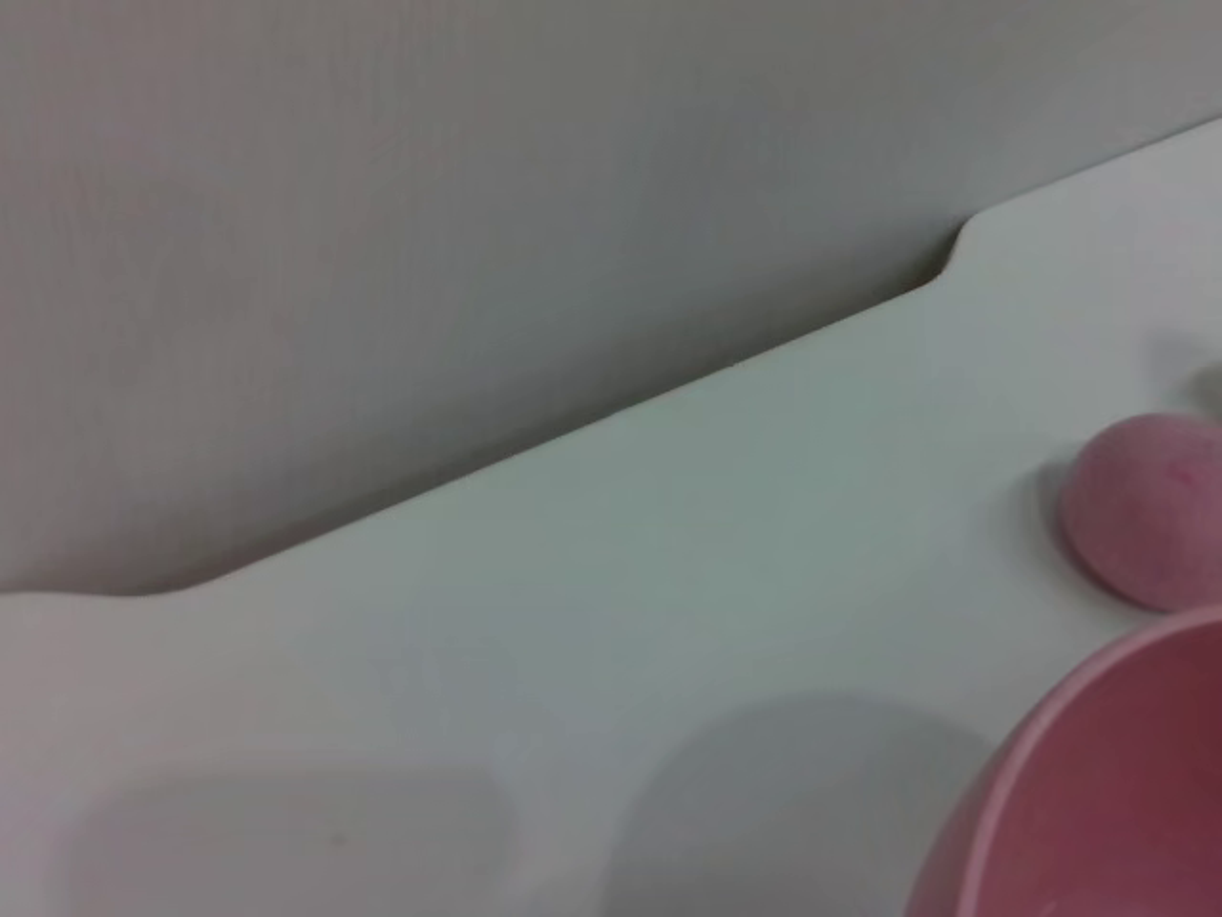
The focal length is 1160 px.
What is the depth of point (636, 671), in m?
0.34
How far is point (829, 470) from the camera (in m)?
0.39
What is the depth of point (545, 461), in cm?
38.1
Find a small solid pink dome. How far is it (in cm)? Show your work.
Pixel: (1142, 488)
Opposite edges: (1140, 417), (1140, 602)
Apparent size = 602 - 417 = 185 px
Actual size ≈ 5.9 cm
Distance from the camera = focal length * actual size / apparent size = 1160 * 5.9 / 185 = 37.0 cm
